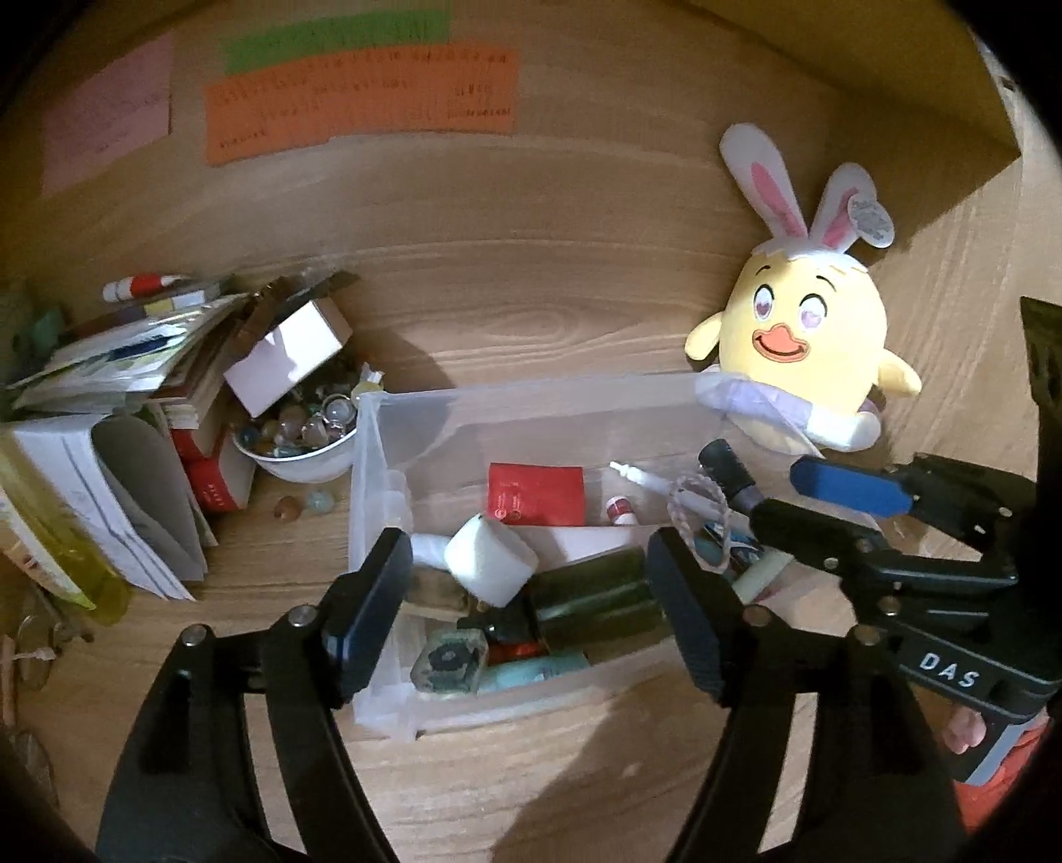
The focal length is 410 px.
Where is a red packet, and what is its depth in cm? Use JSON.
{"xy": [535, 493], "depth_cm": 22.8}
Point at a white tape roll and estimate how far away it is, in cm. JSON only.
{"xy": [490, 561], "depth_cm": 16.4}
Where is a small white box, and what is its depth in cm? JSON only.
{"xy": [286, 356], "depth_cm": 19.7}
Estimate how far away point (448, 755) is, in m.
0.139
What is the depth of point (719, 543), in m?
0.215
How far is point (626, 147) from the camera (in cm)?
24.2
